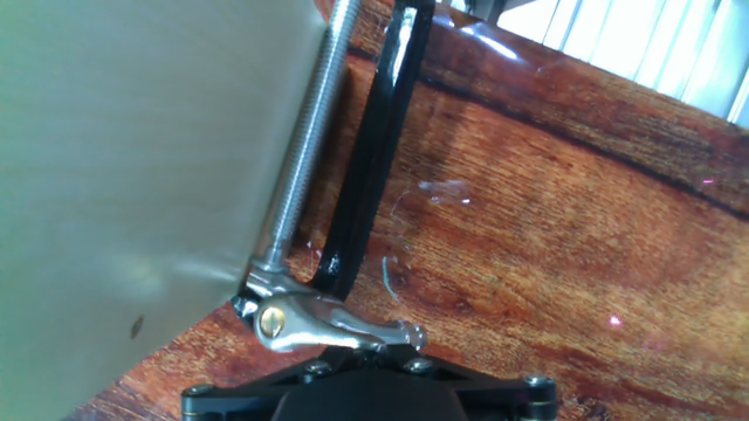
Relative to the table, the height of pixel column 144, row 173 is 28cm.
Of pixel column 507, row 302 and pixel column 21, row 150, pixel column 21, row 150 is higher.
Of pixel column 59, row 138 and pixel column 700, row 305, pixel column 59, row 138 is higher.
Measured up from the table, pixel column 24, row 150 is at 33cm.
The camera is 44cm above the table.
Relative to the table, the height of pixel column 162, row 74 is 29cm.
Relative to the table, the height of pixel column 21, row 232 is 33cm.
